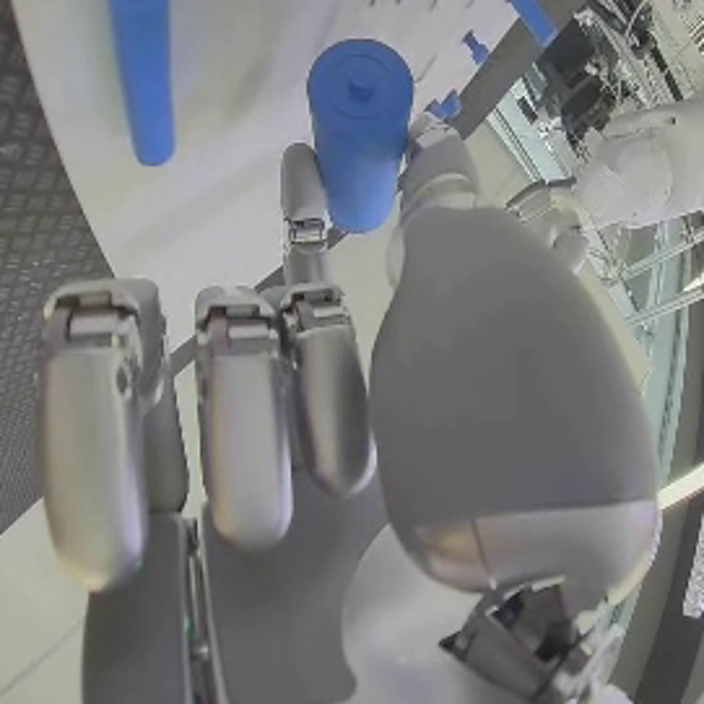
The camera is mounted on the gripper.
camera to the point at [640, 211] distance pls approx. 28.4 cm
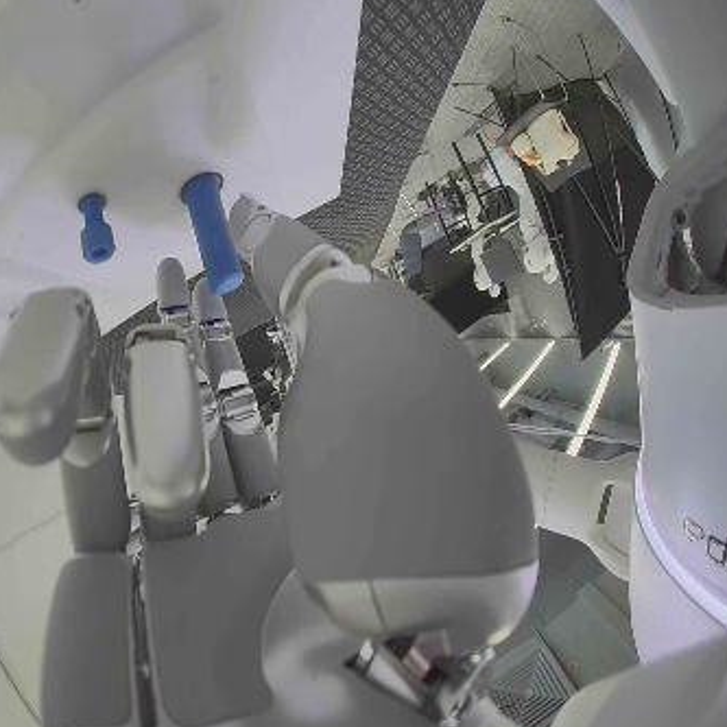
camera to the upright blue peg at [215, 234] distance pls approx. 10.6 cm
